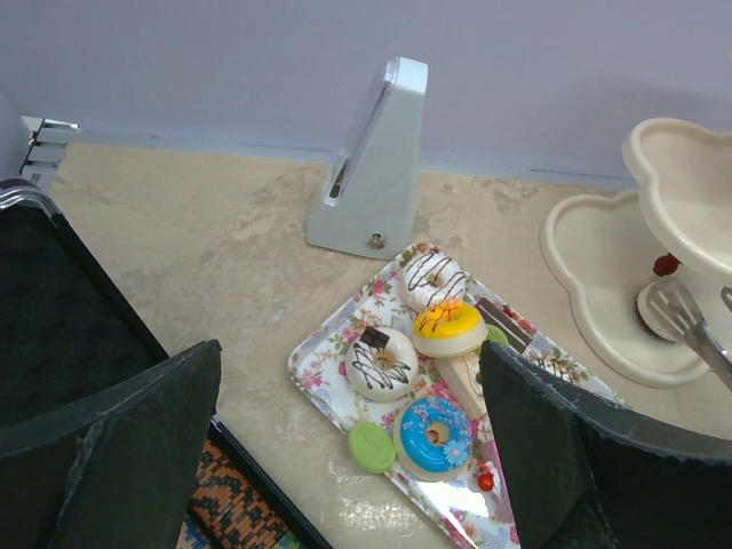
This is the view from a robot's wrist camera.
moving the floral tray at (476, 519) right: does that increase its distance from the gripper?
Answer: yes
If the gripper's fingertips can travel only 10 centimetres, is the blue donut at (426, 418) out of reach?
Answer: yes
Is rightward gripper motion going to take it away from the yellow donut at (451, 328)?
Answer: no
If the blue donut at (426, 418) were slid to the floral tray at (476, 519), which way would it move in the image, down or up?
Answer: down
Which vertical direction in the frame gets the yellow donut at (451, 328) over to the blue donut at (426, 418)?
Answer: down
